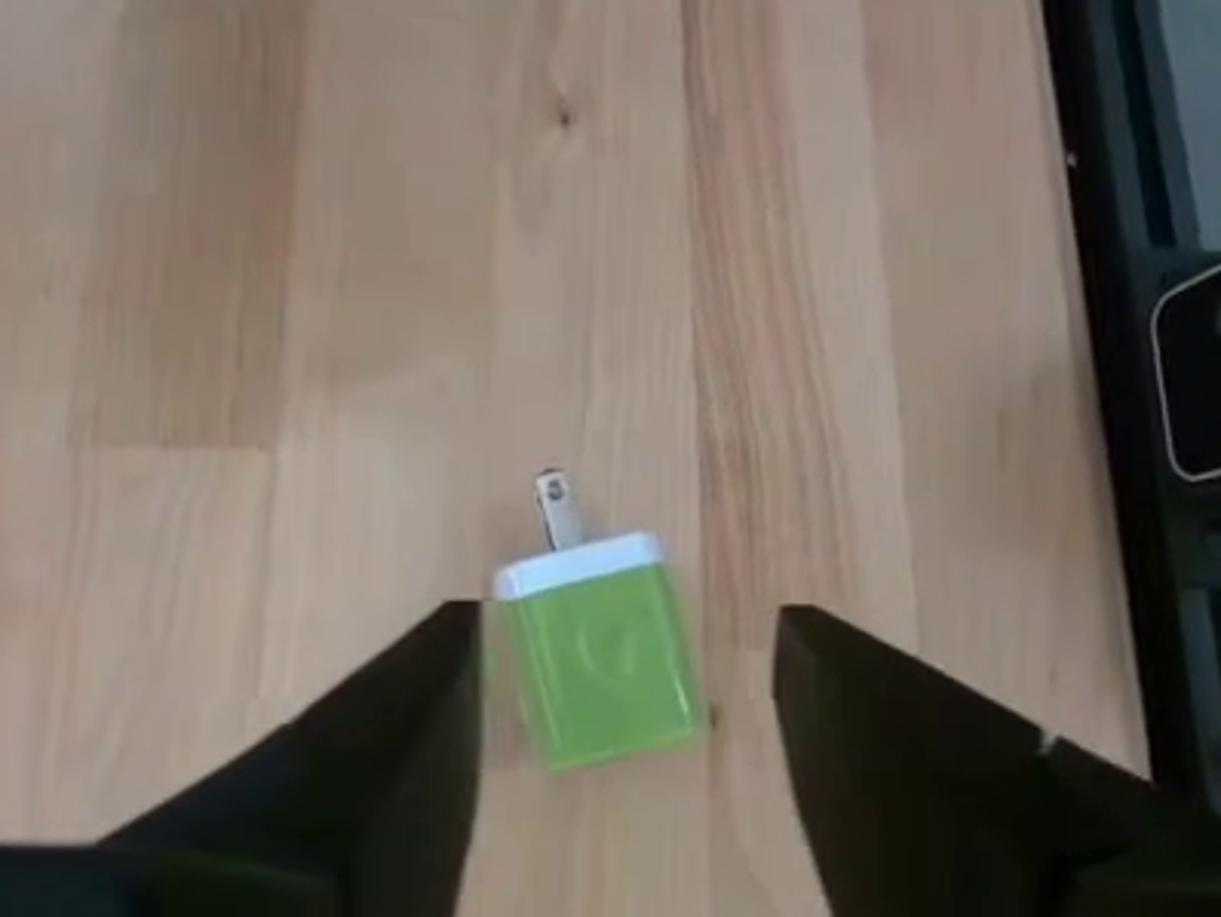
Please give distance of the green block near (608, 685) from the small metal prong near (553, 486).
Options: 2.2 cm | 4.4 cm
4.4 cm
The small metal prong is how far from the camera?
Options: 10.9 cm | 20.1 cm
20.1 cm
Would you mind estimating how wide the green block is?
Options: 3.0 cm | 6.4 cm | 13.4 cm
3.0 cm
